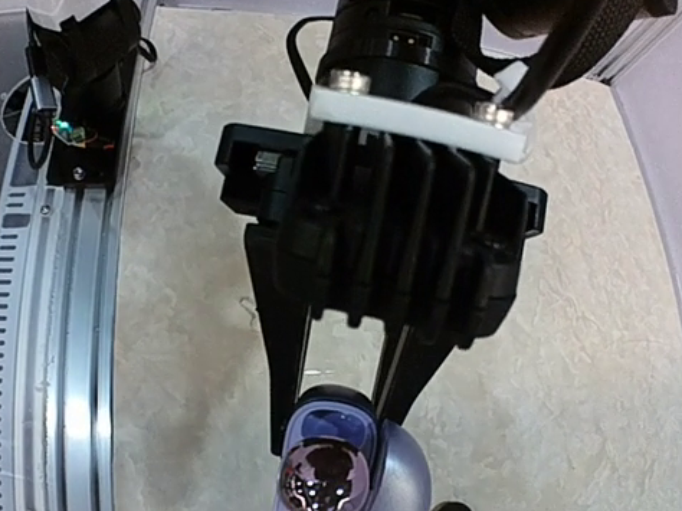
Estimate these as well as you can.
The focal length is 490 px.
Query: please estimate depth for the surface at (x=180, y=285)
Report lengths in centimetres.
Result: approx. 41.3 centimetres
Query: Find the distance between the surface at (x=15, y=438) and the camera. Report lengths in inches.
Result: approx. 12.8 inches
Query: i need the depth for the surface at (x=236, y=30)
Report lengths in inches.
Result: approx. 21.1 inches
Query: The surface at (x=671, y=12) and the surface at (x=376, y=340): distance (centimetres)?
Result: approx. 37.2 centimetres
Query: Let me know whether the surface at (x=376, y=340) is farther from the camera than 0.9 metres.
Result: no
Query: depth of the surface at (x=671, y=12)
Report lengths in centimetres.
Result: approx. 11.1 centimetres
